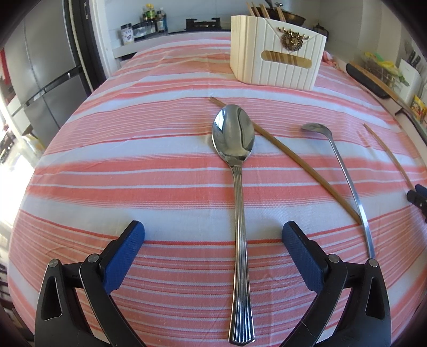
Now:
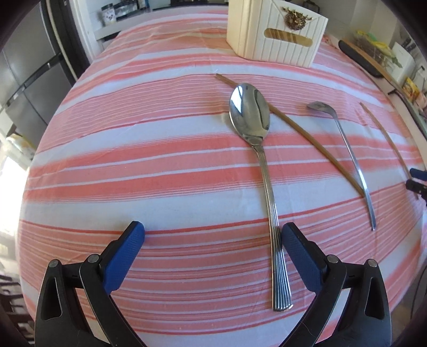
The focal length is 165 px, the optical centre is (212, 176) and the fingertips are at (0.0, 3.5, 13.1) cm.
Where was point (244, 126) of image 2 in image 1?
[223, 146]
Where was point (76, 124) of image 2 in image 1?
[79, 135]
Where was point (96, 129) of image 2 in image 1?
[94, 141]
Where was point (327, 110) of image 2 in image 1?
[321, 131]
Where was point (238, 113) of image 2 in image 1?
[219, 133]
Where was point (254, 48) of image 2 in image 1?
[252, 72]
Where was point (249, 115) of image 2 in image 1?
[230, 135]
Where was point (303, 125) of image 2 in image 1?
[293, 146]
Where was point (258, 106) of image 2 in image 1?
[240, 126]
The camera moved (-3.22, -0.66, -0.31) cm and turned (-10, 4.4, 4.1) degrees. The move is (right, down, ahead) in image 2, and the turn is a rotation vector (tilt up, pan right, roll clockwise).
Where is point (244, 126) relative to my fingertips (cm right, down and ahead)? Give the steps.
In image 1: (223, 146)
Lens distortion: small
Without the rotation = (223, 146) rotated by (10, -4.4, -4.1) degrees = (207, 115)
Shift in x = 207 − 244 = -37 px
Pixels from centre = 207 − 212 = -5 px
Depth = (focal length × move right − pixels from centre × move ahead) / shift = (165 × (-3.22) − (-5) × (-0.31)) / (-37) = (-531.3 − 1.55) / (-37) = -532.85 / (-37) = 14.4 cm
Right of the camera ≈ 2.9 cm
Down from the camera ≈ -4.5 cm
Offset = (right, down, depth) − fingertips = (2.9, -4.5, 14.4) − (0.0, 3.5, 13.1) = (2.9, -8.0, 1.3) cm
Would the fingertips close on that exact spot? no
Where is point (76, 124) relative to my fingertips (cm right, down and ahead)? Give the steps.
In image 1: (79, 135)
Lens distortion: too large to triangulate
Estimated depth ≈ 16.0 cm
Right of the camera ≈ -18.6 cm
Down from the camera ≈ -7.1 cm
Offset = (right, down, depth) − fingertips = (-18.6, -7.1, 16.0) − (0.0, 3.5, 13.1) = (-18.6, -10.6, 2.9) cm
Would the fingertips close on that exact spot? no
